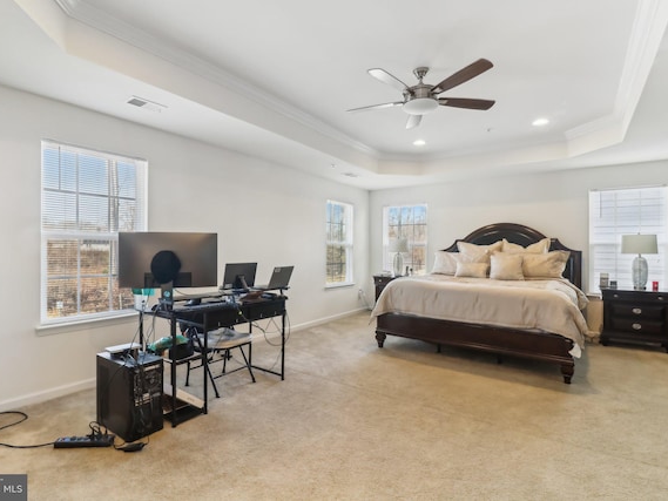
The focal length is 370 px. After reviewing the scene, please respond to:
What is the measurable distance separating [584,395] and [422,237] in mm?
3959

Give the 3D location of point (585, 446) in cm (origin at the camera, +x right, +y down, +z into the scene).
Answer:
(157, 123, 235)

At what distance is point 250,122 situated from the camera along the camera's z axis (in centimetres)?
352

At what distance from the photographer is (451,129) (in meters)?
4.66

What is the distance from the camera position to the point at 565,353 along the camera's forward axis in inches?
136

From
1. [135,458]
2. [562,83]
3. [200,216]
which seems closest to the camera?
[135,458]

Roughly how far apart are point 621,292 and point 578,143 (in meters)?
1.96

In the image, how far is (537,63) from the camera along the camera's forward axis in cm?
303

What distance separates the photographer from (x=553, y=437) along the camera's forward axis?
2.46 meters

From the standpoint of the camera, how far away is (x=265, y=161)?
16.1 ft

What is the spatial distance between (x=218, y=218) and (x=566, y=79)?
3724 mm

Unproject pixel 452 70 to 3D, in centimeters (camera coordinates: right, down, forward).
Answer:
(99, -151, 311)

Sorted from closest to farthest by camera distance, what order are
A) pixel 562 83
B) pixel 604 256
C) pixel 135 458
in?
1. pixel 135 458
2. pixel 562 83
3. pixel 604 256

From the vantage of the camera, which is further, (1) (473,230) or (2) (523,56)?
(1) (473,230)

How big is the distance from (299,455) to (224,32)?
2.86 meters

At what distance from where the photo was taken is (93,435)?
225cm

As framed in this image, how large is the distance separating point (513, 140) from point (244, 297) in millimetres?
4197

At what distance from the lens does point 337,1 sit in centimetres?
227

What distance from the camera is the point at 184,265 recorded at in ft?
8.74

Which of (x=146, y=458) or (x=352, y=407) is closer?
(x=146, y=458)

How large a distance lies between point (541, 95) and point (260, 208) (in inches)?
133

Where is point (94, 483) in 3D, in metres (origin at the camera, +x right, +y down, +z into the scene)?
(-1.26, 1.22, 1.87)

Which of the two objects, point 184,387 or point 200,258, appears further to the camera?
point 184,387
